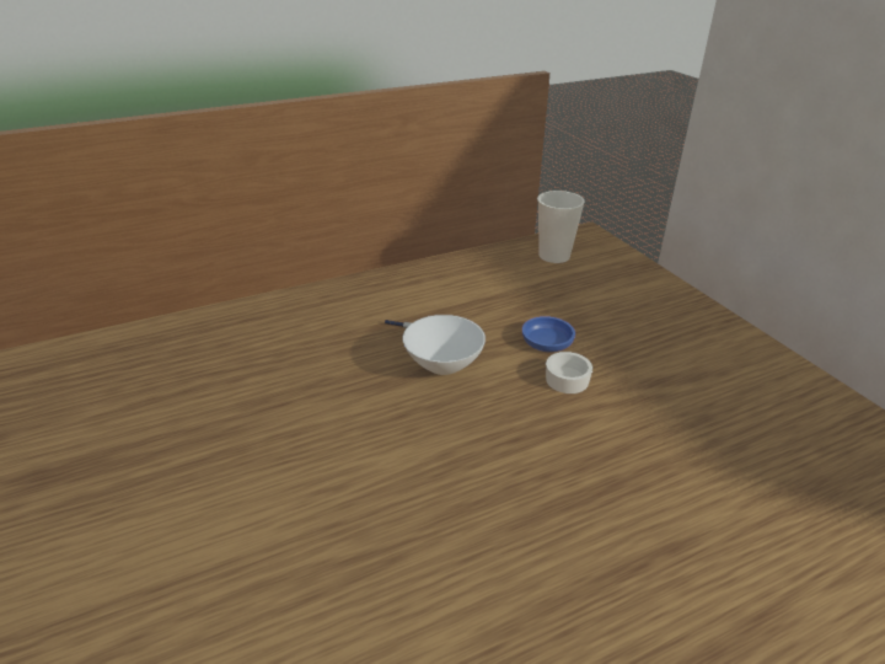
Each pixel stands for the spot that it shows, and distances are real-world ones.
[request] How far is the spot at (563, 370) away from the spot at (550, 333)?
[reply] ~85 millimeters
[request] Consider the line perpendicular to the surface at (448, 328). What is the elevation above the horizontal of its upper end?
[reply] ~32 deg
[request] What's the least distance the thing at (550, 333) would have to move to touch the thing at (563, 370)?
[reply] ~22 millimeters
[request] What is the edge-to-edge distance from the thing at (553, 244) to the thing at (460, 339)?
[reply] ~287 millimeters
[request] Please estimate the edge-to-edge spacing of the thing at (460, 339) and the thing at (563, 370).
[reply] ~85 millimeters
